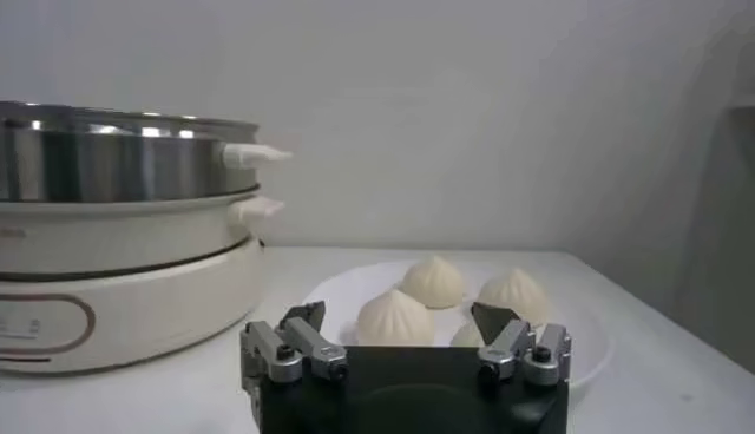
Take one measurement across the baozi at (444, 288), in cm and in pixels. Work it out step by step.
Real size: about 7.3 cm
Opposite edges: (411, 267), (462, 300)
Size in the image = sqrt((462 - 411)^2 + (300 - 267)^2) = 61 px
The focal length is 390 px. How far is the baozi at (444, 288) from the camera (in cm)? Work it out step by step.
Depth = focal length * real size / size in the image = 390 * 7.3 / 61 = 46.7 cm
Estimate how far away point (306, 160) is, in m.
0.686
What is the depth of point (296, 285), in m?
0.524
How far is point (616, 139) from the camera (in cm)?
68.4
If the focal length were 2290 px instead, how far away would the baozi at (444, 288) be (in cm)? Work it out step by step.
Depth = focal length * real size / size in the image = 2290 * 7.3 / 61 = 274.0 cm
